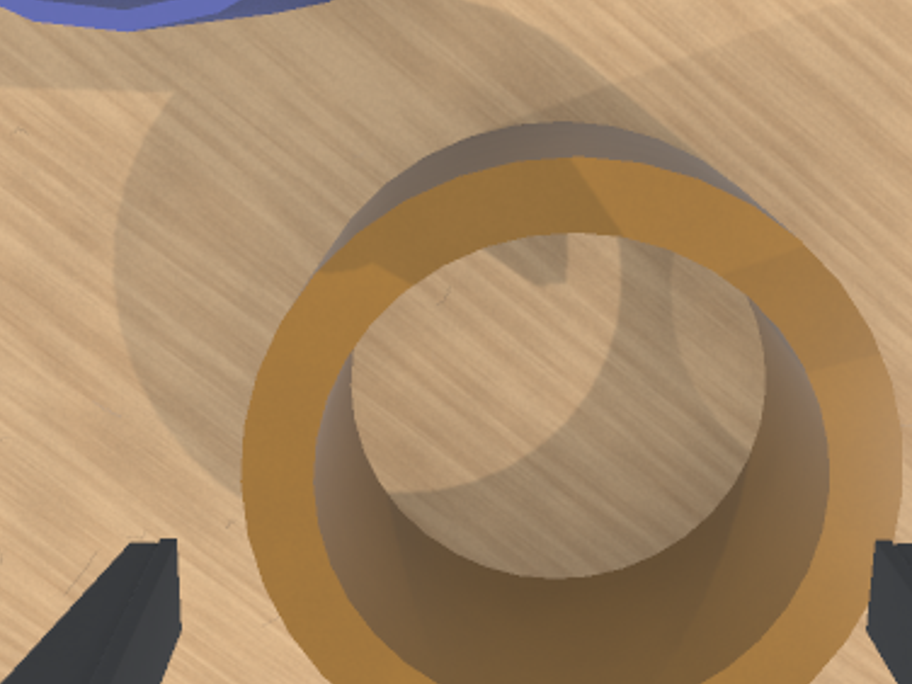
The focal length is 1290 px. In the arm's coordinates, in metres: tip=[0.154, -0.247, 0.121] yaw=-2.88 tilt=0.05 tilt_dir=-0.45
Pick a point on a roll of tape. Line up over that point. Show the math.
Roll of tape: pixel (600, 636)
Where the gripper would land: (520, 402)
Error right in the image ≈ 0.015 m
Error up in the image ≈ -0.034 m
Image right, in the arm's axes = (cos(yaw), sin(yaw)) = (cos(-2.88), sin(-2.88)) = (-0.966, -0.259)
Image up, in the arm's axes = (-sin(yaw), cos(yaw)) = (0.259, -0.966)
Move = error right · image right + error up · image up = 0.015 · (-0.966, -0.259) + (-0.034) · (0.259, -0.966) = (-0.023, 0.029) m
New position = tip + move = (0.154, -0.247) + (-0.023, 0.029) = (0.131, -0.218) m
Distance to move = √((-0.023)² + 0.029²) = 0.037 m
Lined up before moving (within 0.02 m)? 0.037 ≥ 0.02, so no
